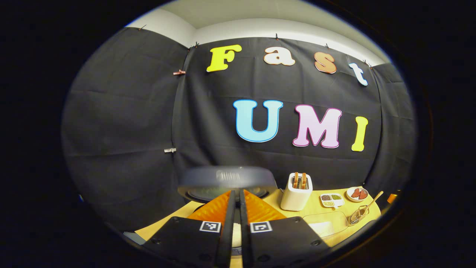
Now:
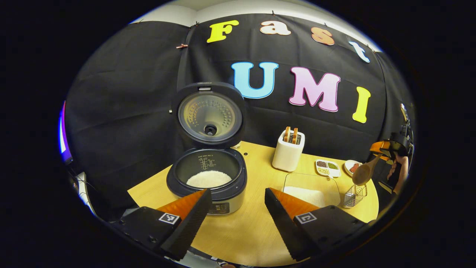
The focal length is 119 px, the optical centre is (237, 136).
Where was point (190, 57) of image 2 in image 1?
[188, 88]
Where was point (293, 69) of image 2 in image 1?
[297, 107]
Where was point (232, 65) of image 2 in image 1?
[235, 103]
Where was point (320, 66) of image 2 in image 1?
[323, 101]
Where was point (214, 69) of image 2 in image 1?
[214, 106]
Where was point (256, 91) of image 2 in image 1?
[260, 134]
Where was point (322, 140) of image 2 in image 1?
[324, 175]
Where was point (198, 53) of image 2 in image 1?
[196, 84]
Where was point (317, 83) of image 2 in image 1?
[320, 121]
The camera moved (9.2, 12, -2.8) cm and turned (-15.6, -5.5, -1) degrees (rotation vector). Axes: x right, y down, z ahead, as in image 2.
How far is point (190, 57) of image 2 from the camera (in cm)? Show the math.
Match in image 1: (188, 88)
Lens distortion: too large to triangulate
Estimated depth ≈ 79.0 cm
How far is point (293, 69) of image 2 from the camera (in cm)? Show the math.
Match in image 1: (297, 107)
Lens distortion: too large to triangulate
Estimated depth ≈ 59.8 cm
